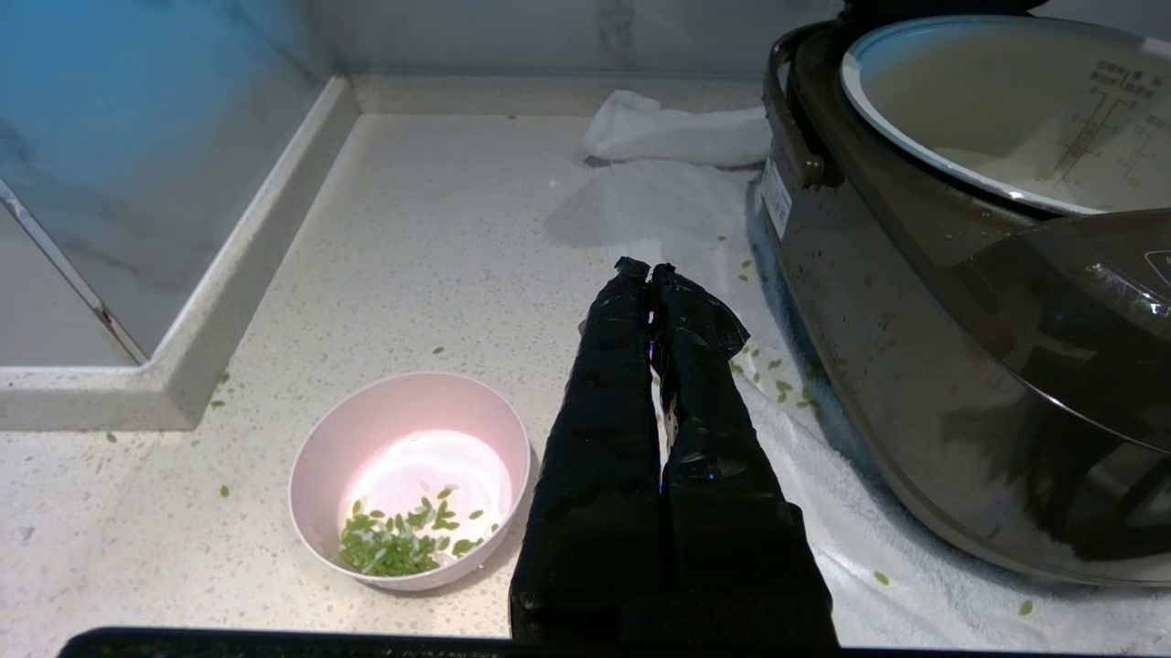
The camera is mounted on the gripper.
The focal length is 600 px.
Prompt: Which of the white cloth at pixel (656, 208) and the bowl at pixel (421, 437) is at the greater distance from the camera? Answer in a sentence.
Response: Of the white cloth at pixel (656, 208) and the bowl at pixel (421, 437), the one sitting further away is the white cloth.

Prompt: Planning a pinch grasp on the bowl at pixel (421, 437): how wide is it? Answer in a sentence.
Response: To grasp the bowl at pixel (421, 437), the gripper must open about 0.116 m.

